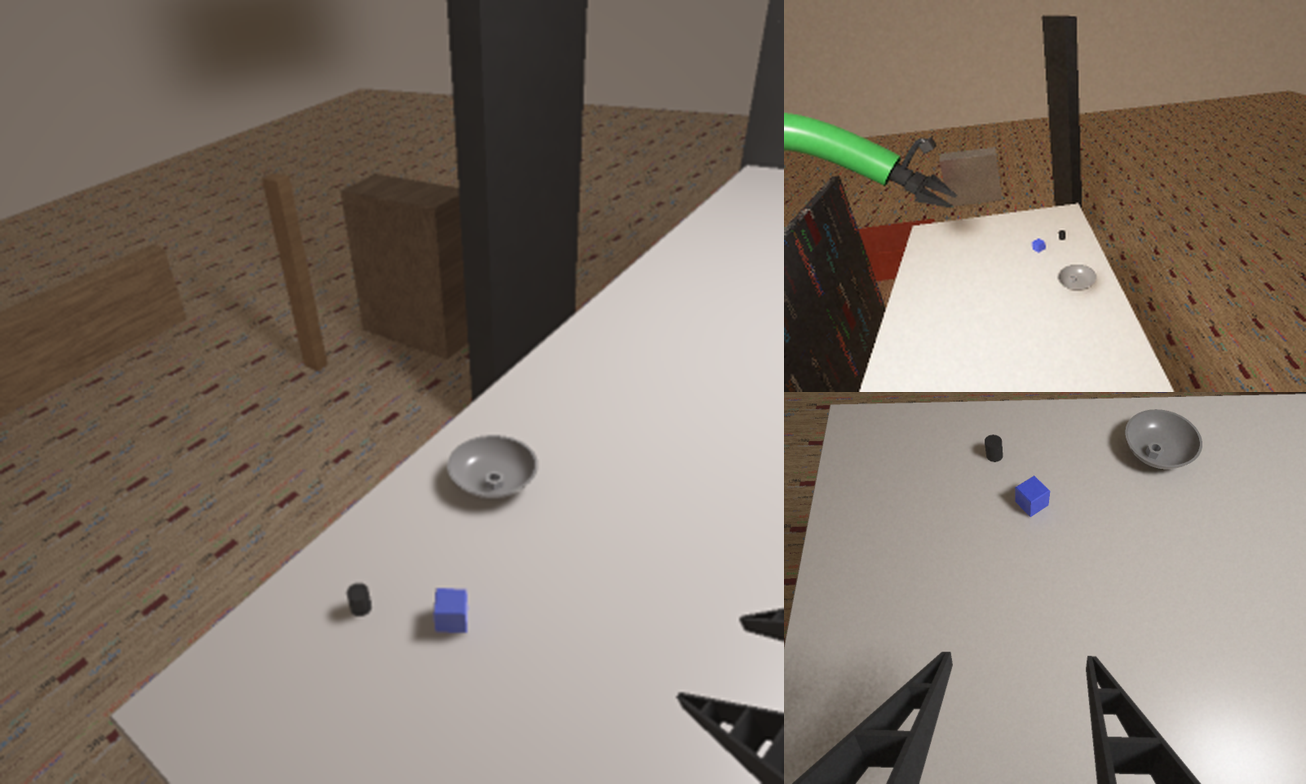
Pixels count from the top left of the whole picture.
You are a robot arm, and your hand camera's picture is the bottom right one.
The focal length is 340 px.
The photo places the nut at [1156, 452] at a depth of 372mm.
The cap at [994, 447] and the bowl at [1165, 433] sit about 203mm from each other.
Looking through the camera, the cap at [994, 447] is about 350mm away.
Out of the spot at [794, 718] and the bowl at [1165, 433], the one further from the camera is the bowl at [1165, 433].
